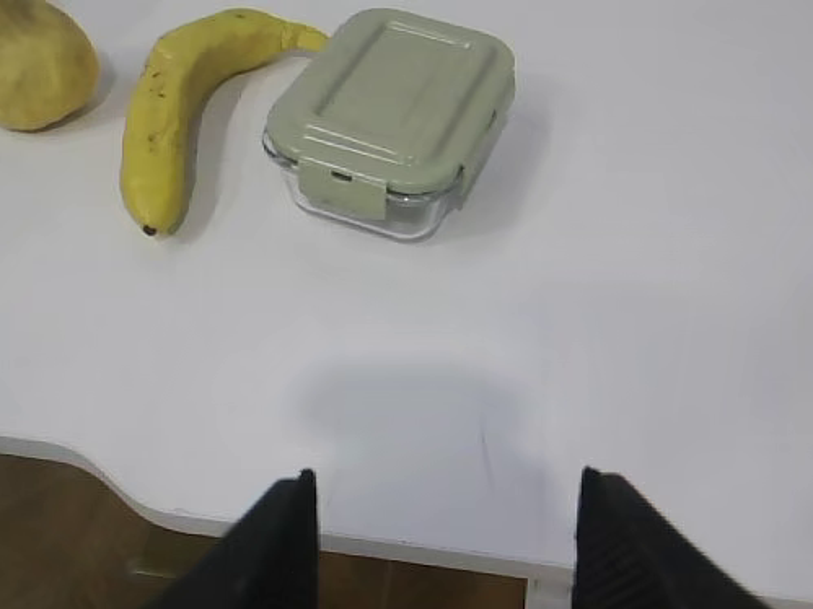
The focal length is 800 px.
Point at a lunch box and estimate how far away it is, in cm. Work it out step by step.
Location: (393, 119)
Endpoints: (287, 89), (491, 152)
Span in the image = √((491 − 287)² + (152 − 89)²) = 214 px
Real span ≈ 10.9 cm
Distance from the camera = focal length × real span / span in the image = 800 × 10.9 / 214 = 40.7 cm
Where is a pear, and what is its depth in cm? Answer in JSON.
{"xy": [18, 62], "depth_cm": 42.3}
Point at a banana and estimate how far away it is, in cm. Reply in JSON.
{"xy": [181, 114], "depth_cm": 43.5}
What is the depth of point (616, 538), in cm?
9.9
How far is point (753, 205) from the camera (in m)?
0.478
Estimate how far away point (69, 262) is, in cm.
40.6
